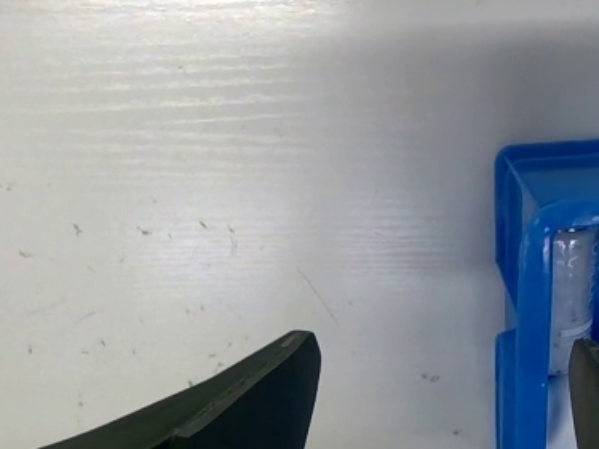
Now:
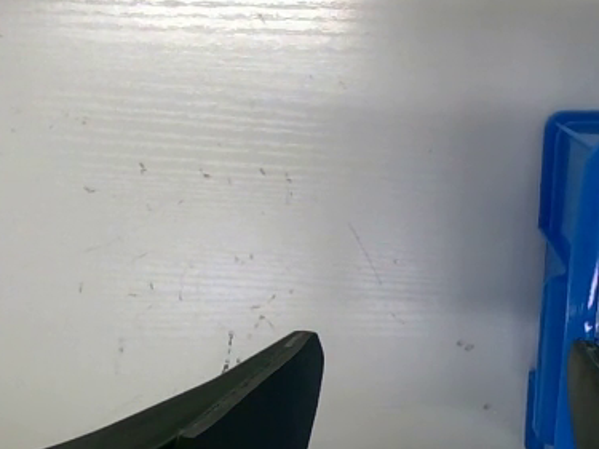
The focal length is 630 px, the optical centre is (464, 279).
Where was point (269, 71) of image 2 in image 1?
[198, 123]
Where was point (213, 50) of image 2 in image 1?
[136, 106]
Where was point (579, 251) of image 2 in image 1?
[525, 319]
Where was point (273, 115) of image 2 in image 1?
[208, 168]
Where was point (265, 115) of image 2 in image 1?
[200, 169]
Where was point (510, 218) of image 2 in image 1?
[466, 253]
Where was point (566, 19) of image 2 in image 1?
[511, 49]
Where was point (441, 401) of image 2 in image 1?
[410, 430]
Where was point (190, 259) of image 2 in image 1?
[140, 314]
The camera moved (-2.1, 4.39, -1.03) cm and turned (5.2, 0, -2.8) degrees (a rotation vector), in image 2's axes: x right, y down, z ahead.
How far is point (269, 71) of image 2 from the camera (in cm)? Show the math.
Match in image 1: (198, 123)
Lens distortion: small
With the camera's turn undone = (198, 123) rotated by (-5.2, 0, 2.8) degrees = (209, 170)
Shift in y = 170 − 71 = 99 px
Pixels from centre = 170 − 279 = -109 px
Depth = (focal length × move down − pixels from centre × move ahead) ÷ shift = (630 × 4.39 − (-109) × (-1.03)) ÷ 99 = (2765.7 − 112.27) ÷ 99 = 2653.43 ÷ 99 = 26.8 cm
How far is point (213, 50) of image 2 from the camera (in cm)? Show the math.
Match in image 1: (136, 106)
Lens distortion: small
With the camera's turn undone = (136, 106) rotated by (-5.2, 0, 2.8) degrees = (150, 151)
Shift in y = 151 − 50 = 101 px
Pixels from centre = 151 − 279 = -128 px
Depth = (focal length × move down − pixels from centre × move ahead) ÷ shift = (630 × 4.39 − (-128) × (-1.03)) ÷ 101 = (2765.7 − 131.84) ÷ 101 = 2633.86 ÷ 101 = 26.1 cm
